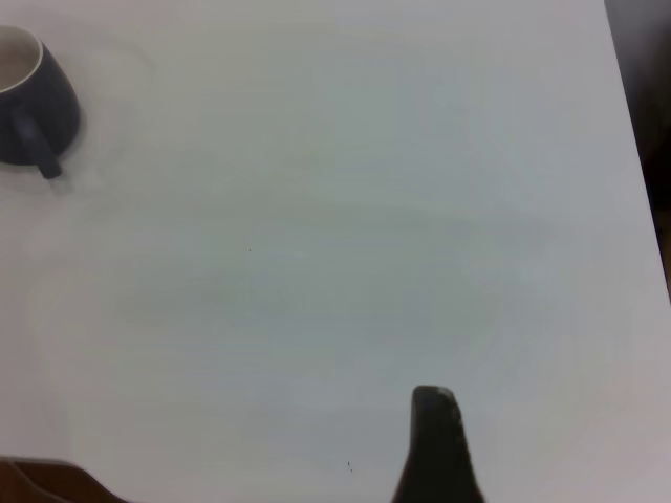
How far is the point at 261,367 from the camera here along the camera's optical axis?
19.18 inches

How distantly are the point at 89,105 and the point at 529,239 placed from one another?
421 millimetres

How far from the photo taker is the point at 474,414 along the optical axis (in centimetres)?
47.3

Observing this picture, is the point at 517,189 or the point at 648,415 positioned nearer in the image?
the point at 648,415

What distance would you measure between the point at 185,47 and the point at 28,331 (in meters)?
0.318

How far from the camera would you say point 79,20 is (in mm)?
659

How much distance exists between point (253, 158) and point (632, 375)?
0.361m

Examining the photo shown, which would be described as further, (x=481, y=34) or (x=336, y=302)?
(x=481, y=34)

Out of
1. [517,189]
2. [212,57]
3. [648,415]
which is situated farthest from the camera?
[212,57]

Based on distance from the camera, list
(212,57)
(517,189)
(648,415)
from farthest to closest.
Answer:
(212,57), (517,189), (648,415)

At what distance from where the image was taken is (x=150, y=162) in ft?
1.889

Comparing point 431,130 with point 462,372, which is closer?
point 462,372

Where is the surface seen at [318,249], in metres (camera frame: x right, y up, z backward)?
(-0.010, 0.006, -0.536)

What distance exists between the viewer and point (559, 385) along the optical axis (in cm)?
48.5

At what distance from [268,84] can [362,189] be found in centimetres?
15.1

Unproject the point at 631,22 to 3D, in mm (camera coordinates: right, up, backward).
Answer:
(403, 314, -859)

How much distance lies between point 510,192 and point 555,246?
63 mm

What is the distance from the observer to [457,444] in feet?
0.337

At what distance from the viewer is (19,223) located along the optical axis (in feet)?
1.785

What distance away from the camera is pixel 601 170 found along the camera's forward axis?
1.904 ft

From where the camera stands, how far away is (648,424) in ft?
1.545

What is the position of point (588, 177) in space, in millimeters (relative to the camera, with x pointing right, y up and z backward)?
(232, 71, -576)

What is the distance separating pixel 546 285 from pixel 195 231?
11.64 inches
